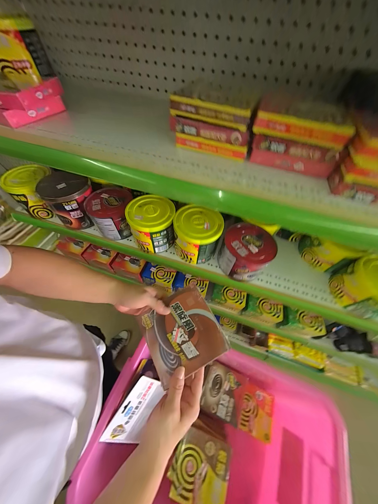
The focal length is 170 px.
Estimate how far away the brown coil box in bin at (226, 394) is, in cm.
55.8
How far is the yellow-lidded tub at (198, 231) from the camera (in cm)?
48.2
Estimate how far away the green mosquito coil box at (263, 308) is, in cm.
68.8
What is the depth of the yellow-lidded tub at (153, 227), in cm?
49.8
